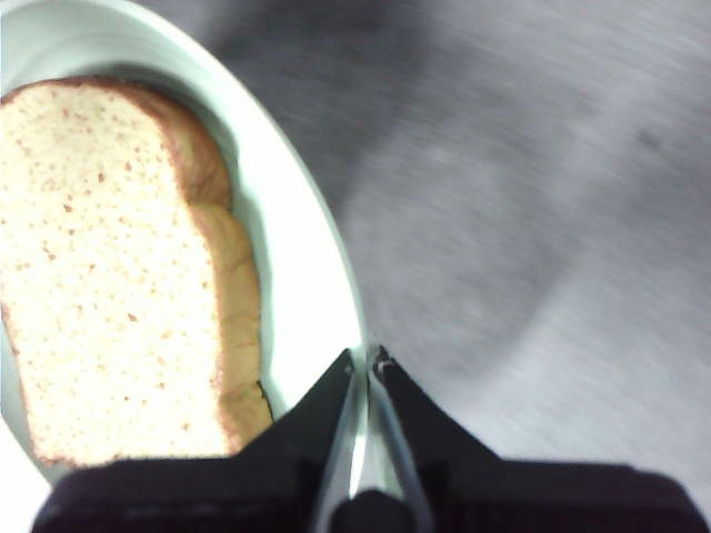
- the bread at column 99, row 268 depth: 0.158m
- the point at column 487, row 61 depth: 0.198m
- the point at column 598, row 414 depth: 0.196m
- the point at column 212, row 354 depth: 0.150m
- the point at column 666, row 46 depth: 0.176m
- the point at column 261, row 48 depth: 0.233m
